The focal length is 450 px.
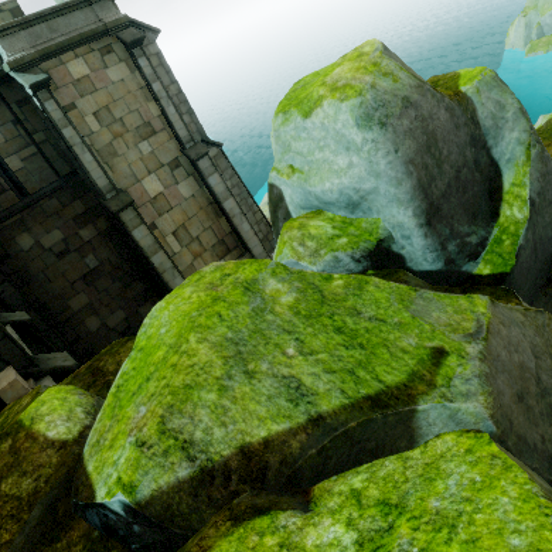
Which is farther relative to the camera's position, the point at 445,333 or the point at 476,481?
the point at 445,333

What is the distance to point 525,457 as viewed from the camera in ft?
10.4

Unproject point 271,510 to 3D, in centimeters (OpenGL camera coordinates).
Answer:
(-1, -119, -254)

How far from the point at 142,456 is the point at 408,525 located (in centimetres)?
179

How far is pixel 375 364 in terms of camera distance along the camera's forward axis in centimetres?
336

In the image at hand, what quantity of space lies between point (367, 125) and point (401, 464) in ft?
12.8

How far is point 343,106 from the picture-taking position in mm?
5178

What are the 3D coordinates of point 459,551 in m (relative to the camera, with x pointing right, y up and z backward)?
(0.69, -1.01, -1.80)

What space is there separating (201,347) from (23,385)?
486 centimetres

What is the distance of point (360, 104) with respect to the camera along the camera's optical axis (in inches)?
201

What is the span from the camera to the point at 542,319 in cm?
418

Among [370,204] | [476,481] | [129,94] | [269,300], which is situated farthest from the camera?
[129,94]

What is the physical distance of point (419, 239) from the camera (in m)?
5.56

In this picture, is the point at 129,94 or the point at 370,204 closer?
the point at 370,204

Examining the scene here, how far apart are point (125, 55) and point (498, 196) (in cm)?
1476

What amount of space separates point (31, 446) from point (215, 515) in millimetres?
1998

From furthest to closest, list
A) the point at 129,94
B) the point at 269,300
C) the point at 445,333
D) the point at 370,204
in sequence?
the point at 129,94, the point at 370,204, the point at 269,300, the point at 445,333

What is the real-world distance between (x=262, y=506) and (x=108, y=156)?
1590 cm

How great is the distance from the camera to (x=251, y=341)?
352 centimetres

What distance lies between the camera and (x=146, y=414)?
3347 mm

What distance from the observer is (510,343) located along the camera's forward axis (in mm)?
3709

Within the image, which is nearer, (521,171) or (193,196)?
(521,171)

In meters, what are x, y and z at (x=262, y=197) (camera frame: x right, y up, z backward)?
(-1.14, 7.29, -40.52)
